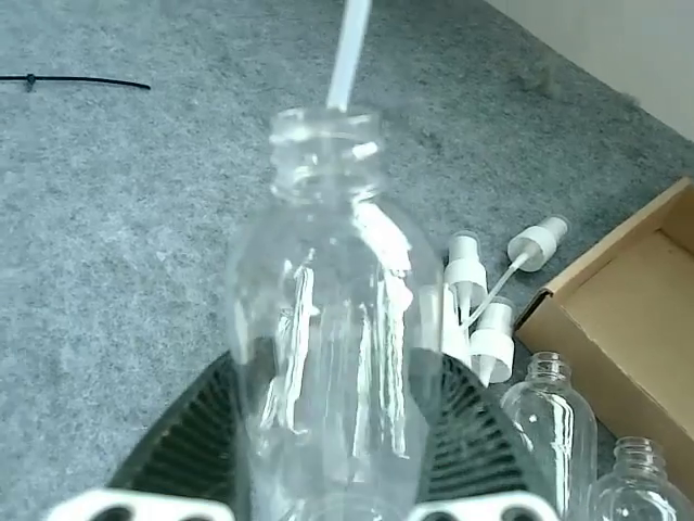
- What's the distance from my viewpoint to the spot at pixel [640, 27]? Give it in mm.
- Approx. 394 millimeters.
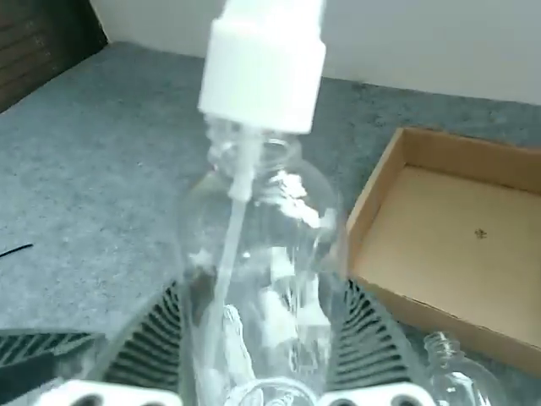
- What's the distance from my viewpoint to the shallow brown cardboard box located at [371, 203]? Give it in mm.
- Approx. 293 millimeters.
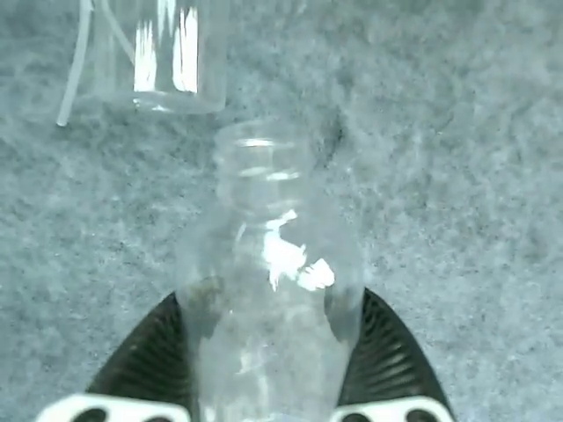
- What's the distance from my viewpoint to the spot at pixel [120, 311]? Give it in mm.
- Approx. 162 millimeters.
